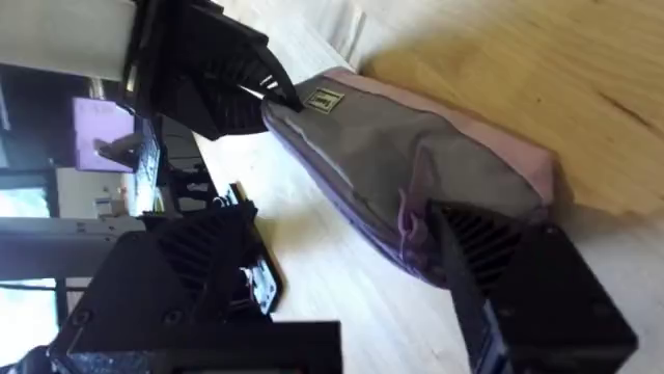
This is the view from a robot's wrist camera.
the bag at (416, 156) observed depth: 20.8cm
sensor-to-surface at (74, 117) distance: 202.7cm
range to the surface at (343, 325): 38.4cm
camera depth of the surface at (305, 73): 41.9cm
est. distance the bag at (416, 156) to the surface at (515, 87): 8.2cm
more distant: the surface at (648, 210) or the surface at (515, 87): the surface at (515, 87)
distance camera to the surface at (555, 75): 21.2cm
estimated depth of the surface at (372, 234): 19.2cm
